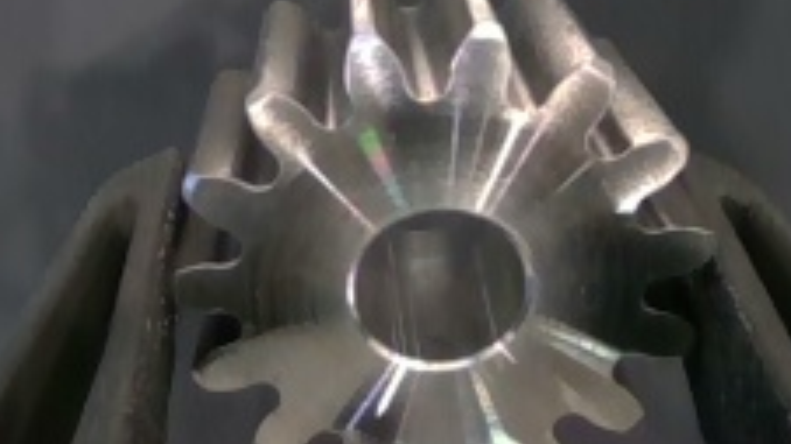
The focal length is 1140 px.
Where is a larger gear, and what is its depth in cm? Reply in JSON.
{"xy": [449, 260], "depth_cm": 10.6}
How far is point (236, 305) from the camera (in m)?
0.11
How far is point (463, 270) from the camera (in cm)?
10.6
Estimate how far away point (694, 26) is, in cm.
17.7
